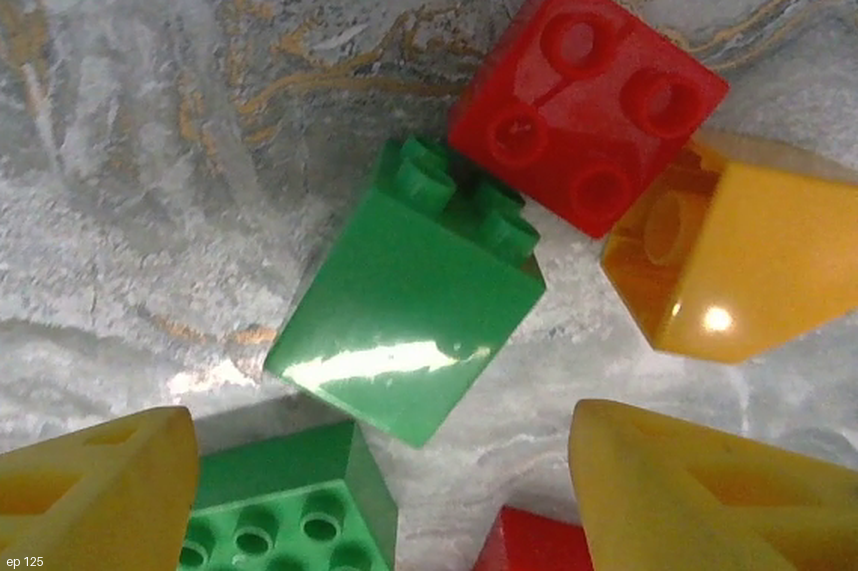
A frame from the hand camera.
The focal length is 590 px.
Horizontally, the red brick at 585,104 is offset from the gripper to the right.
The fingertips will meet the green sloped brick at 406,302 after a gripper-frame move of zero centimetres to the right, two centimetres up and one centimetre forward.
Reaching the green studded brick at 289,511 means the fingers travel two centimetres to the left, four centimetres down and two centimetres forward.
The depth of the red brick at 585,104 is nine centimetres.
